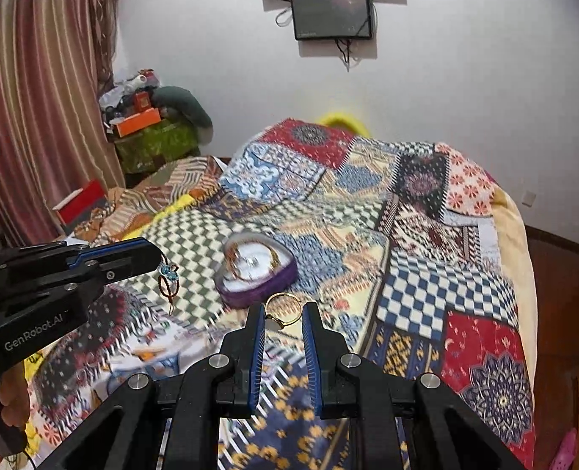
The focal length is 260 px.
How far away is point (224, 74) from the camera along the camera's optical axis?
1.393 meters

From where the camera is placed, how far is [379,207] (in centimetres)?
44.7

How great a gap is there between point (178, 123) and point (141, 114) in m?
0.300

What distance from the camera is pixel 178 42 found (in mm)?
1313

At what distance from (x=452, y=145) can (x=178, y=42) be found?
1838 millimetres

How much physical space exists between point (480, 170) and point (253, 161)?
619 mm

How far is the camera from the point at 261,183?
59.2 cm

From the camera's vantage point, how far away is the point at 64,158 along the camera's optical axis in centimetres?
123.0

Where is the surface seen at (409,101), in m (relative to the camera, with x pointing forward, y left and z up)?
(1.123, -0.623, 0.694)

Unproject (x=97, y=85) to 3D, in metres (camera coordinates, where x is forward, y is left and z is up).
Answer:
(1.359, 1.451, 1.187)

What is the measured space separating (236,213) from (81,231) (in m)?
0.750

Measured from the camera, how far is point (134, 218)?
2.686 ft

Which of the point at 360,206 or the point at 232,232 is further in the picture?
the point at 360,206

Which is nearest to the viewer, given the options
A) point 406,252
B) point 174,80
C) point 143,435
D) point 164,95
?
point 143,435

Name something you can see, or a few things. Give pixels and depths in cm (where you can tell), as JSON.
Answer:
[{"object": "orange box", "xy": [137, 125], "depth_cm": 128.2}, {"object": "dark screen", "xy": [332, 13]}, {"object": "striped pink curtain", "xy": [25, 93]}, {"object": "multicoloured patchwork quilt", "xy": [456, 237], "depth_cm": 47.2}, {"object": "thin gold ring", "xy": [282, 305]}]

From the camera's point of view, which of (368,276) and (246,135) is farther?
(246,135)

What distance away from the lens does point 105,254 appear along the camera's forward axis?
0.123 m

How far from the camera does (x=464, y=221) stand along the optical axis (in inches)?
19.41
